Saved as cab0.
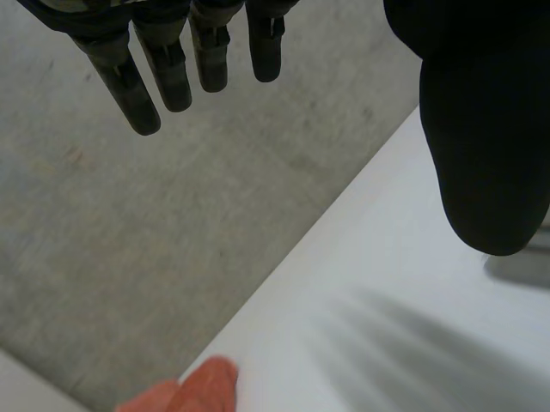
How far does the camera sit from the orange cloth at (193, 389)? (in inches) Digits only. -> 16.7
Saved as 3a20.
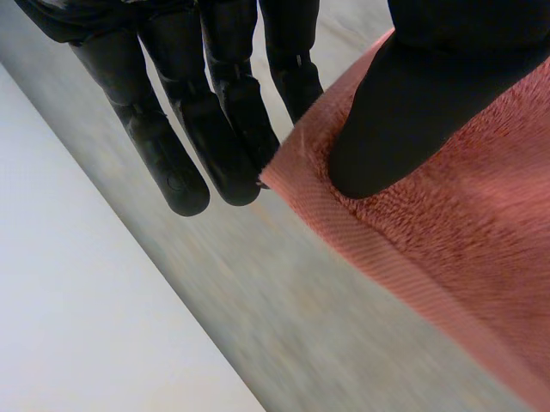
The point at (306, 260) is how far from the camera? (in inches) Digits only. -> 22.7
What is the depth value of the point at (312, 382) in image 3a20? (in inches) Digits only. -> 21.4
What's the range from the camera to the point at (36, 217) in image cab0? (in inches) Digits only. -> 22.6
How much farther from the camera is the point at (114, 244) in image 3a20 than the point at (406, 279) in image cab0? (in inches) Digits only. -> 12.3
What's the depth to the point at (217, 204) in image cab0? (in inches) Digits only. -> 25.4
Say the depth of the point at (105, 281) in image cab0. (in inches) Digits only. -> 23.7
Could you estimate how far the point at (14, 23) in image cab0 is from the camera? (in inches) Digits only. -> 22.2
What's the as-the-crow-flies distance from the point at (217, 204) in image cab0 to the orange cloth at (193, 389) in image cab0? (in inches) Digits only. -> 12.8
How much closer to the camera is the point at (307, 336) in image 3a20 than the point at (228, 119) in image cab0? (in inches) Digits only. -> 3.6
